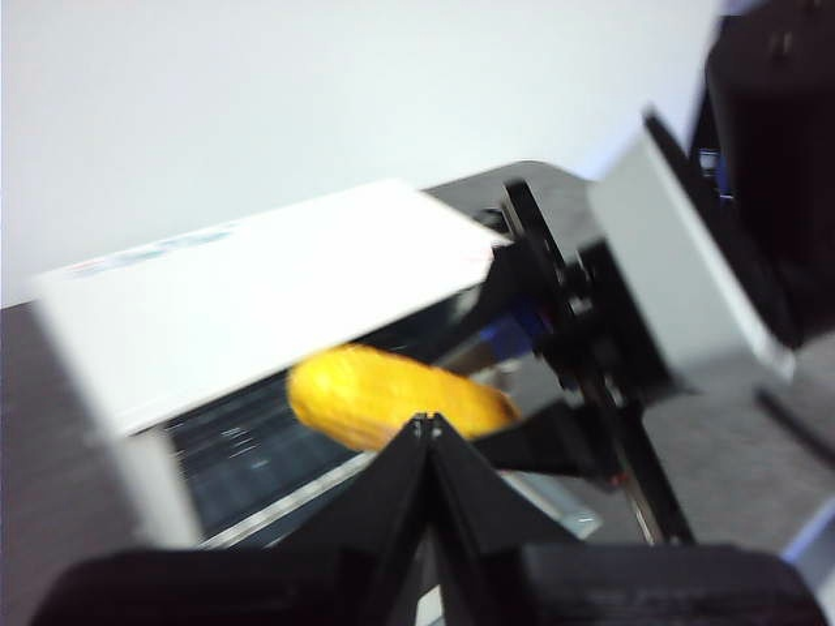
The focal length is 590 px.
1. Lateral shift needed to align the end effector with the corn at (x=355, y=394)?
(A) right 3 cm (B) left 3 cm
B
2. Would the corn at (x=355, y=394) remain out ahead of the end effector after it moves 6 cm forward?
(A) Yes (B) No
A
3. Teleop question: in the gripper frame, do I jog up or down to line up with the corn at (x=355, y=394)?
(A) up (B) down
B
